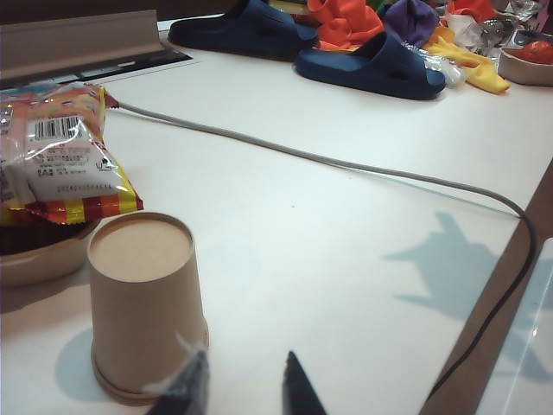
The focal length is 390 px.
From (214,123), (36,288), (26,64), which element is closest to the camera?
(36,288)

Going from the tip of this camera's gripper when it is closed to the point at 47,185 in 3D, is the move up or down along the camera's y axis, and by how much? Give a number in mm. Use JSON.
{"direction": "up", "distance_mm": 53}

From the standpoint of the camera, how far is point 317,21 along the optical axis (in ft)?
2.658

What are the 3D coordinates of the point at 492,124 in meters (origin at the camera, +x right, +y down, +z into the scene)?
(0.348, -0.140, 0.660)

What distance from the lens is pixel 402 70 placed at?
68.4cm

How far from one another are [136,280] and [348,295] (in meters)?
0.193

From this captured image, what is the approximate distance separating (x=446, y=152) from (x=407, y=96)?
0.608 feet

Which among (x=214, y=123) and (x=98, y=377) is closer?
(x=98, y=377)

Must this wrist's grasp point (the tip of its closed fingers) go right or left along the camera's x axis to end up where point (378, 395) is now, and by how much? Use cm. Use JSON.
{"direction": "right", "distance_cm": 7.3}

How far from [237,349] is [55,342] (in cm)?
12.0

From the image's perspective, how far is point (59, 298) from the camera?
0.288m

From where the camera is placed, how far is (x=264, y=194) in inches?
16.54

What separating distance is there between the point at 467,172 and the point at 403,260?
0.220 m

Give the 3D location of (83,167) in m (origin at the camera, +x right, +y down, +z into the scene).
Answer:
(-0.133, -0.027, 0.261)

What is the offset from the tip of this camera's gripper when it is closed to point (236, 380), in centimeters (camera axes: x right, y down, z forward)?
(-2.2, 7.6, 16.5)

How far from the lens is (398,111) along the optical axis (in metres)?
0.645

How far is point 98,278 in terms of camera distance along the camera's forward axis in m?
0.192

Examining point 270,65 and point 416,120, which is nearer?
point 416,120

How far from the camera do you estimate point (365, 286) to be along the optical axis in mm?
340

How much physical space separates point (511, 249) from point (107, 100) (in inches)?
16.89

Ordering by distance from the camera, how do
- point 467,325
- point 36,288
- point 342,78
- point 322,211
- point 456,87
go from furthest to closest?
point 456,87 → point 342,78 → point 322,211 → point 467,325 → point 36,288

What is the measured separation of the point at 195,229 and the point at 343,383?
18.4cm

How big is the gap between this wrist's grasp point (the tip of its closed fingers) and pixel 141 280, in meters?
0.112

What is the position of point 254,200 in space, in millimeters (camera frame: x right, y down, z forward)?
(-31, -9, 411)

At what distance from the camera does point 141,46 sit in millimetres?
691

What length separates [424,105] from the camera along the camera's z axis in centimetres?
68.6
